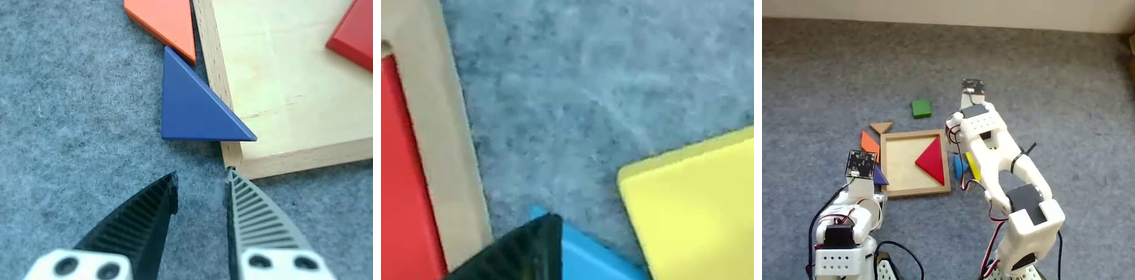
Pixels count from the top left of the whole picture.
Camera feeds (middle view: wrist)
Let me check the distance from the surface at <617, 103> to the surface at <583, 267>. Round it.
0.04 m

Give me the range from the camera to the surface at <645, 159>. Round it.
0.13 m

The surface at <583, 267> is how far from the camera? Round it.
0.13 m

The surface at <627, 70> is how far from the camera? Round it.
0.13 m

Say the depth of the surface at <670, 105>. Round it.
0.13 m

